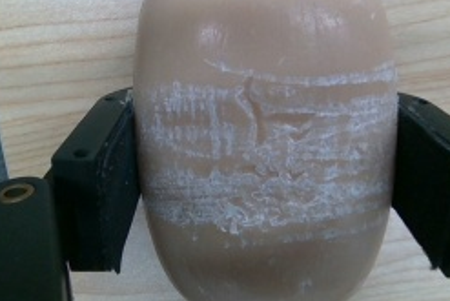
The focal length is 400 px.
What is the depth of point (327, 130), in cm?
6.7
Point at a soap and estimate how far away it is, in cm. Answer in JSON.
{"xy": [265, 92], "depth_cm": 6.5}
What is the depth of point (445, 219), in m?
0.07
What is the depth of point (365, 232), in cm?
7.3
